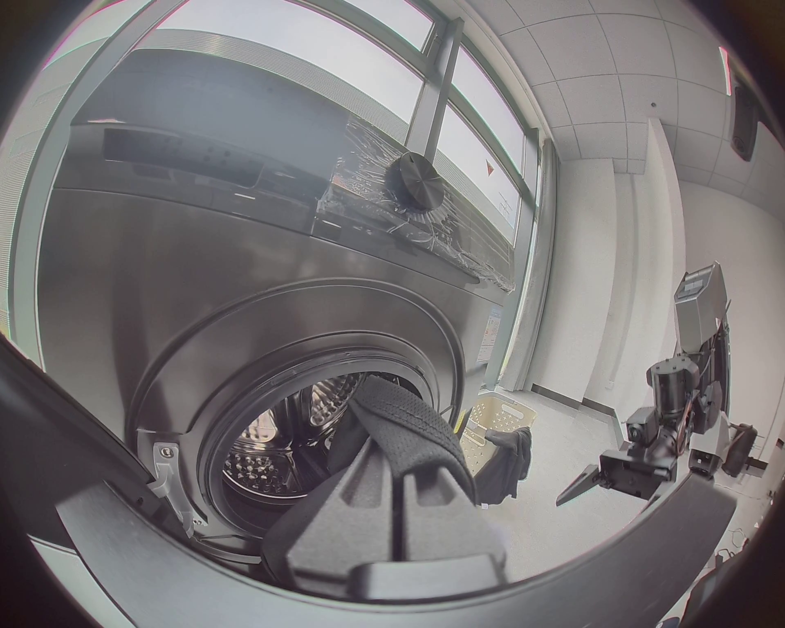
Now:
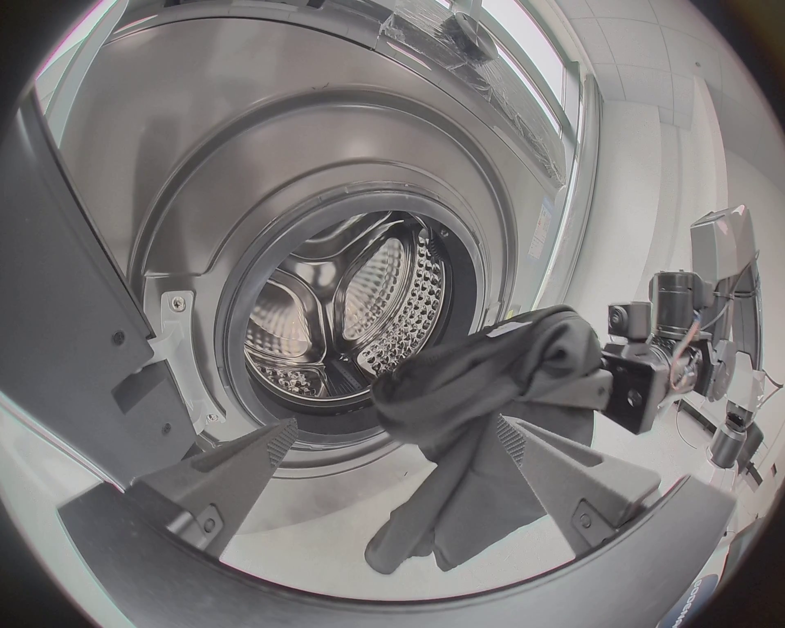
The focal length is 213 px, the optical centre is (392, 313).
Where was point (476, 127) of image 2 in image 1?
[418, 279]
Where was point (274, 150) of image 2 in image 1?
[231, 344]
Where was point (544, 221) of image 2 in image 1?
[493, 326]
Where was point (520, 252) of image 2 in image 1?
[468, 363]
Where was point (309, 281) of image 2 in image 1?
hidden
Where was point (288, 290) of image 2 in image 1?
hidden
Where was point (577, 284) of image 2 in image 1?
[544, 339]
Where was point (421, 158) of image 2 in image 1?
[364, 322]
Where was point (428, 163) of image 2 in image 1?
[371, 324]
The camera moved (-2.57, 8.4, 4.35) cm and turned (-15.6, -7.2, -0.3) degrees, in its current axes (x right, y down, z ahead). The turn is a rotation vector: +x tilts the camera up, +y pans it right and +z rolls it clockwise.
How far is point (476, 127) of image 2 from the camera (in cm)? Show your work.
In image 1: (418, 279)
Lens distortion: too large to triangulate
Depth ≈ 15.1 cm
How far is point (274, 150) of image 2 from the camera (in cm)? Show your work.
In image 1: (231, 344)
Lens distortion: too large to triangulate
Depth ≈ 9.9 cm
